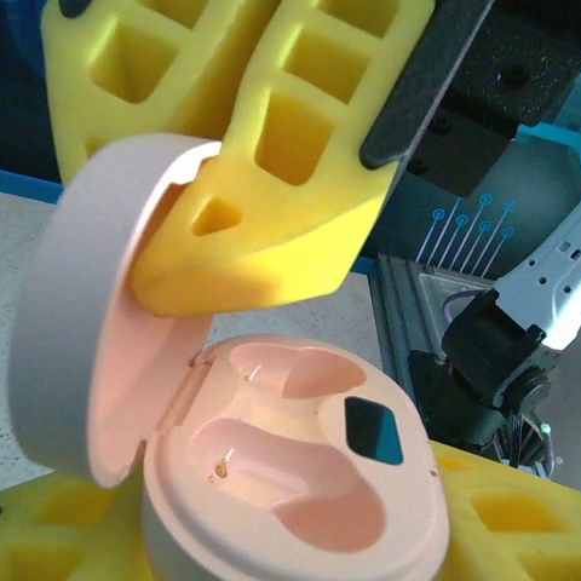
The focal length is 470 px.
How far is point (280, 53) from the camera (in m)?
0.06
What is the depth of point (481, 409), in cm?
41.0
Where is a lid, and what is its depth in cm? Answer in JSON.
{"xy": [84, 327], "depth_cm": 3.7}
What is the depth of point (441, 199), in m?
0.66
